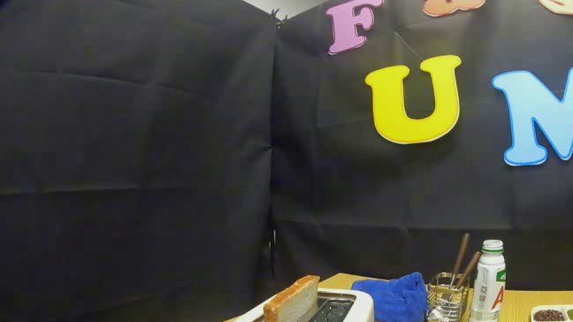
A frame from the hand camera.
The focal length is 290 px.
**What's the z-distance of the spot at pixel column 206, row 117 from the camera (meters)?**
0.993

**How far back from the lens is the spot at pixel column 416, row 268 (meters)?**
0.711

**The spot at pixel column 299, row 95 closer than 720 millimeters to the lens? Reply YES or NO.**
NO.

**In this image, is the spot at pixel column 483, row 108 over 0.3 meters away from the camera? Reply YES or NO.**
YES.

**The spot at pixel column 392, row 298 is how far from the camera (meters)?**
0.474

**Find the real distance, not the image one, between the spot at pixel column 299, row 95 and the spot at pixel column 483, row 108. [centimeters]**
68.0

